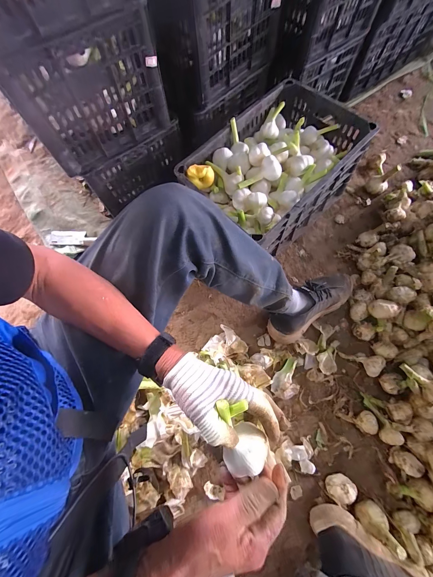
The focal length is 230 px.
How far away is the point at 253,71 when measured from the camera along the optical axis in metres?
0.656

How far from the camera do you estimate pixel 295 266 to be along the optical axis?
709 mm

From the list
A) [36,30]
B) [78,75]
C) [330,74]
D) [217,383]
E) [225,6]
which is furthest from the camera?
[330,74]

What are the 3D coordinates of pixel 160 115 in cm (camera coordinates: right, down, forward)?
(-13.6, -42.2, 56.9)

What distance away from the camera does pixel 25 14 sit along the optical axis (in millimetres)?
340

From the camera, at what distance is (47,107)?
0.439 meters

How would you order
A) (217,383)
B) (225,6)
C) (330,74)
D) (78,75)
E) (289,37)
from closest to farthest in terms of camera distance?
(217,383) → (78,75) → (225,6) → (289,37) → (330,74)

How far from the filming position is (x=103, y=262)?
0.350 meters

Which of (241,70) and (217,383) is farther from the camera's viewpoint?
(241,70)

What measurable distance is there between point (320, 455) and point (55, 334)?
0.618 meters

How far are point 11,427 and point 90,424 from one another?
15.4 cm

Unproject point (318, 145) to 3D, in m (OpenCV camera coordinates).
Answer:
(0.276, -0.384, 0.626)

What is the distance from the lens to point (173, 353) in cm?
31.4

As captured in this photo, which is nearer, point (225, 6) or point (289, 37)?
point (225, 6)

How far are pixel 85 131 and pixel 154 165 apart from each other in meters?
0.206

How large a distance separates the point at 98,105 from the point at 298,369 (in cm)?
76.2

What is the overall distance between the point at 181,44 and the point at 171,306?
57.0 cm

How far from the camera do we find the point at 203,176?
1.843 ft

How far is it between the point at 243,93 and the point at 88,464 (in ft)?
3.044

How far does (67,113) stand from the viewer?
468mm

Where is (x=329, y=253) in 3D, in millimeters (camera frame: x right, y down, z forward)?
(349, -107, 719)

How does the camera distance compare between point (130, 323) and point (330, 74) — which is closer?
point (130, 323)

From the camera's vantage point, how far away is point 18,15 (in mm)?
333
